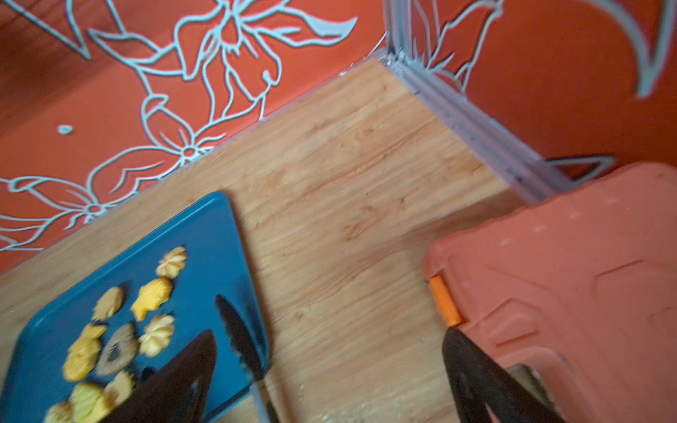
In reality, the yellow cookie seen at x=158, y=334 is 37 millimeters wide.
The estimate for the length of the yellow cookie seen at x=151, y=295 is 63 millimeters.
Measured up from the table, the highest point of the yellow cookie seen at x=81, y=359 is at 20 millimeters.
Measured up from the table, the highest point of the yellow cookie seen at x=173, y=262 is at 21 millimeters.
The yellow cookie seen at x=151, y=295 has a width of 36 millimeters.
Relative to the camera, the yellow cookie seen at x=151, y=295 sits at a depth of 311 millimeters.
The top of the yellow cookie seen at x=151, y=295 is 25 millimeters above the table.
